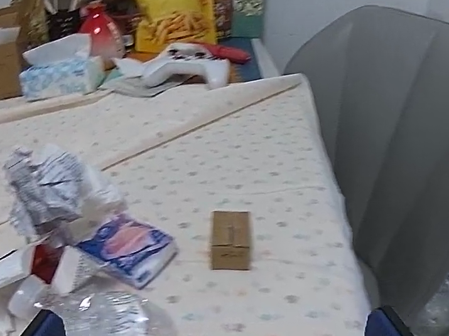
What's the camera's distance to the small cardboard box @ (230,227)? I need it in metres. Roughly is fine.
Its depth is about 0.31 m.
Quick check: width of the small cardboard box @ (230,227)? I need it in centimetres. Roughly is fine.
About 3 cm.
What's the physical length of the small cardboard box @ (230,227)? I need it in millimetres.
My estimate is 49 mm.
